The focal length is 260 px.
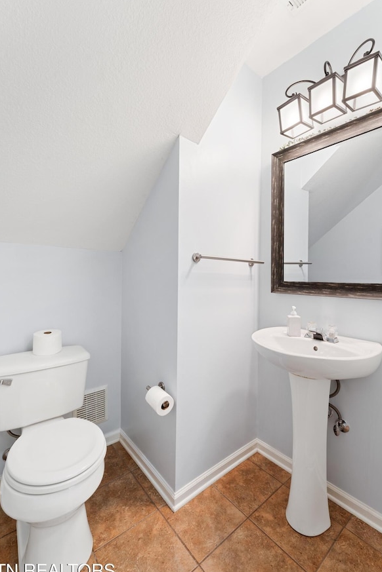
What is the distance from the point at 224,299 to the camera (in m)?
1.49

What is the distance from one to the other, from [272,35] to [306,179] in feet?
2.66

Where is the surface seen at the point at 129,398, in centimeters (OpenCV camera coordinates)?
(-41, 76, 176)

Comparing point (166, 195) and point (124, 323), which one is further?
point (124, 323)

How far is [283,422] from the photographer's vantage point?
164 cm

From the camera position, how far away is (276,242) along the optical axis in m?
1.63

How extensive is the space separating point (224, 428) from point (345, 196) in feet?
4.80

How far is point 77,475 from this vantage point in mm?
980

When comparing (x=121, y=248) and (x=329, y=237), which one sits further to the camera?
(x=121, y=248)

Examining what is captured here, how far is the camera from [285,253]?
1600 millimetres

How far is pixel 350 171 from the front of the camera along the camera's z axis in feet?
4.42

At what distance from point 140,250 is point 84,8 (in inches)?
39.5

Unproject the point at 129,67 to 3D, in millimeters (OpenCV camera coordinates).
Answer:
(-233, -830, 989)

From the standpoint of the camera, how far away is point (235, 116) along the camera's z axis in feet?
5.08

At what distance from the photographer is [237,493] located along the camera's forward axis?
1437 millimetres

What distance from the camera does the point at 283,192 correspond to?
1.61m

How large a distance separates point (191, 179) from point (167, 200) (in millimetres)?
159

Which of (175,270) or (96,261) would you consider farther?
(96,261)

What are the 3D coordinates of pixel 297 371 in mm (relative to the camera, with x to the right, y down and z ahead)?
(446, 361, 1100)

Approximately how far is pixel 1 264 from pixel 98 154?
0.80 meters

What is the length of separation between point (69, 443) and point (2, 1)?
1.56 m
